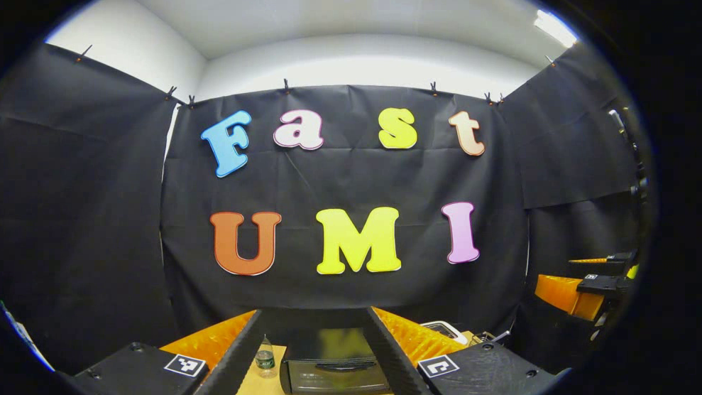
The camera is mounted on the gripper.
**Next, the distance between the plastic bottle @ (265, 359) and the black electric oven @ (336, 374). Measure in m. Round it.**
0.22 metres.

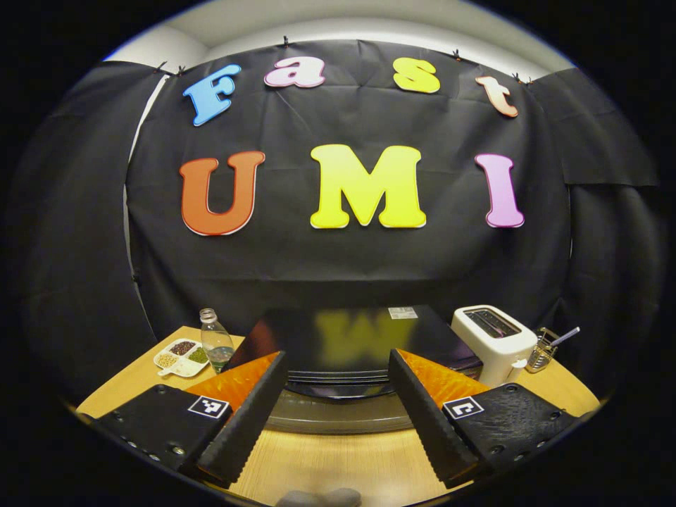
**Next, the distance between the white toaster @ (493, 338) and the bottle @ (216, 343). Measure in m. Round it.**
0.46 metres.

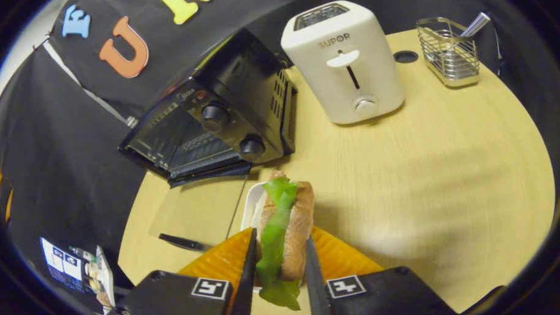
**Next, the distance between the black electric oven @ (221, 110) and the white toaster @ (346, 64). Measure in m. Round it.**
0.15 metres.

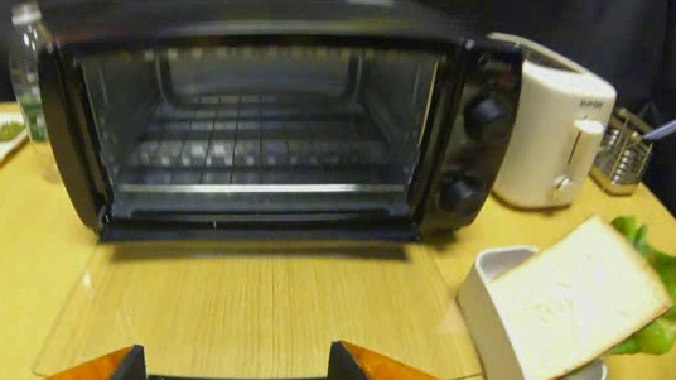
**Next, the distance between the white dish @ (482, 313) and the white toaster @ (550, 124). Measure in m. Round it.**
0.20 metres.

